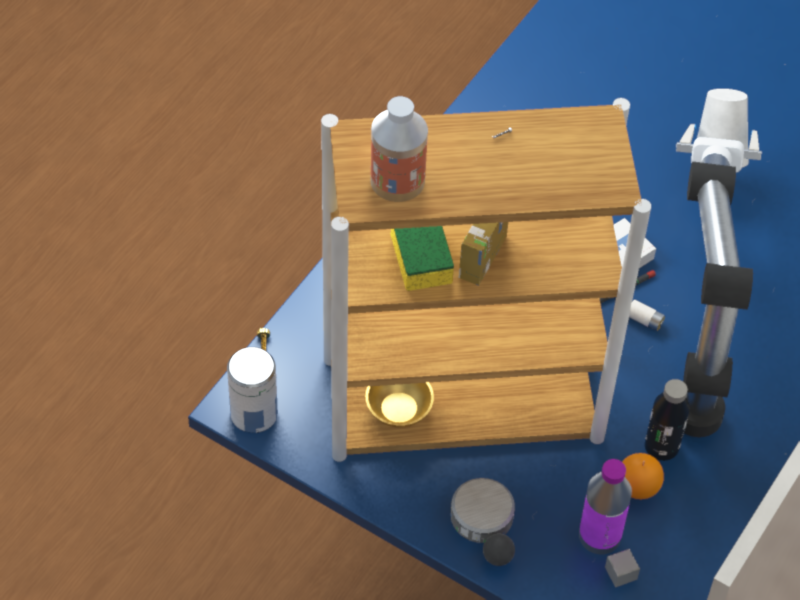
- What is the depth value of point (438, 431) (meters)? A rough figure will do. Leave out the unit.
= 2.8
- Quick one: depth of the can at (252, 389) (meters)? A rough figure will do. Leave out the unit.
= 2.8
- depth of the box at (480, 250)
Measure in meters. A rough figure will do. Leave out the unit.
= 2.5
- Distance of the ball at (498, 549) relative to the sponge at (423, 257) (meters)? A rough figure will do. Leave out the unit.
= 0.4
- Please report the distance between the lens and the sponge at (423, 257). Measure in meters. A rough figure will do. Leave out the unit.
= 2.5
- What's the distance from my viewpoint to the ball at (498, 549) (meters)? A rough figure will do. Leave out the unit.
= 2.7
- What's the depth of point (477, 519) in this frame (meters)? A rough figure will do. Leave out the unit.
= 2.7
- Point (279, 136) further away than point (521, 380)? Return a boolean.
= true
